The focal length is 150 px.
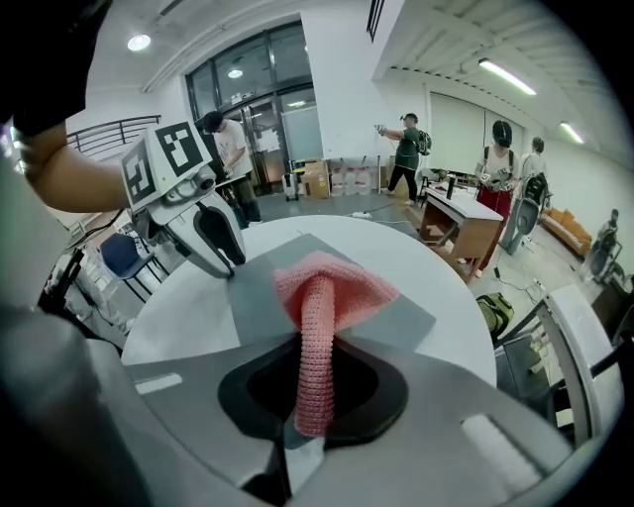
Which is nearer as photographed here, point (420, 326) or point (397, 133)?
point (420, 326)

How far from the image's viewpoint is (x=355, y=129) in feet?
8.372

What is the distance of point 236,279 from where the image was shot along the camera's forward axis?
19.7cm

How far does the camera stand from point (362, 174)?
2.715 meters

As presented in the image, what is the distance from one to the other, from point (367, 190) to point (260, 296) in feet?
10.638

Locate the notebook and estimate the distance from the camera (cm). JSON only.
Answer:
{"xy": [406, 316], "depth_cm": 11.9}

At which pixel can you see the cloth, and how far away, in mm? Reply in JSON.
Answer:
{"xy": [332, 288], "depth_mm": 95}

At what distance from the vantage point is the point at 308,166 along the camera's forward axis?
2.958 m

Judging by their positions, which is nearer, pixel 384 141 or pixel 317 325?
pixel 317 325

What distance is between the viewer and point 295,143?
311.4cm

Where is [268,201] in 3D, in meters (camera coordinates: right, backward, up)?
(-1.108, -3.372, 1.358)

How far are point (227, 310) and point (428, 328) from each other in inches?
8.21

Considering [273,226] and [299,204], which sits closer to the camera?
[273,226]

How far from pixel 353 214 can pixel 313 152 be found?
2.333 m

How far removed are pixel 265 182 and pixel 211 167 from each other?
291.6 centimetres

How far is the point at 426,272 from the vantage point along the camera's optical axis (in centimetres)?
16.3

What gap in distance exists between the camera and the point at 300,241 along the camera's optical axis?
247 millimetres

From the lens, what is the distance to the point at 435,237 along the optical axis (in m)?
1.653

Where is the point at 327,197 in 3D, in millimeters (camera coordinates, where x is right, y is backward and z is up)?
(250, -2940, 1247)
